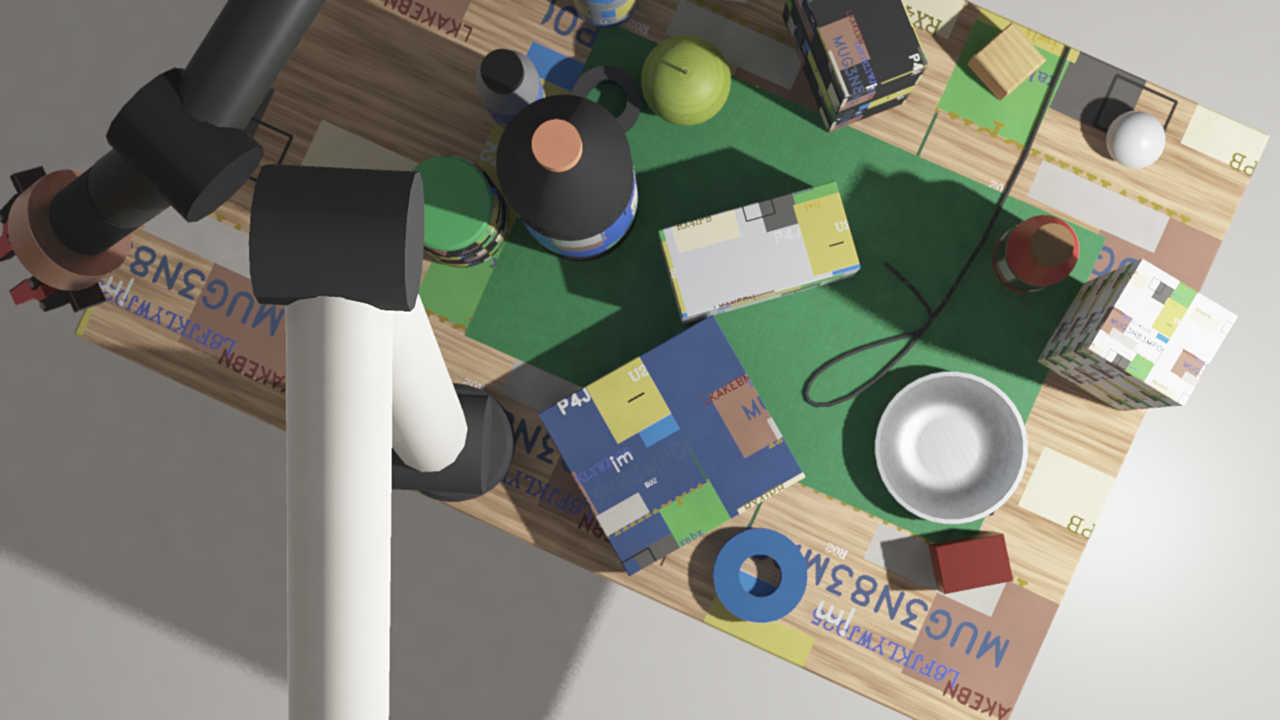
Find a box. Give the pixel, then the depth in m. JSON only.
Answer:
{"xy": [671, 445], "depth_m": 1.525}

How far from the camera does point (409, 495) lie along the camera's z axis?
2.203m

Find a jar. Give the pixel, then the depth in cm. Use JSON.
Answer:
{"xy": [461, 212], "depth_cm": 146.7}

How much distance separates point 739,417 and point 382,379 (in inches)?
21.71

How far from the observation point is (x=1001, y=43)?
5.077 ft

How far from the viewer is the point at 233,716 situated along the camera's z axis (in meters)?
2.196

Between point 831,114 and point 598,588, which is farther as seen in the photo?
point 598,588

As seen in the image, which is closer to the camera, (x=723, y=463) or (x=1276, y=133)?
(x=723, y=463)

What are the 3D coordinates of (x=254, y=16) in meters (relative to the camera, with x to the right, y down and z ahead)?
(-0.213, -0.190, 1.151)

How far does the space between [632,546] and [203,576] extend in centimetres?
82.4

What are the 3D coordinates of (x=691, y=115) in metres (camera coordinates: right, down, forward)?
(0.038, -0.181, 1.541)

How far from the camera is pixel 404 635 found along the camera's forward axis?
2197 millimetres

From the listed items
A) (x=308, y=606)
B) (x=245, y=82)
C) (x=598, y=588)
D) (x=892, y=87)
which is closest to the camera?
(x=308, y=606)

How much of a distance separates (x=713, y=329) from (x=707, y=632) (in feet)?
2.398

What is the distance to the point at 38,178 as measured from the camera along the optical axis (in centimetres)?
128.2

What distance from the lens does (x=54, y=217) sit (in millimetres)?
1241

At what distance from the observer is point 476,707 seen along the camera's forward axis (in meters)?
2.192

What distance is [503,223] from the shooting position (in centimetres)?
153.8

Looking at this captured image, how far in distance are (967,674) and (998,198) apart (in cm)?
35.9
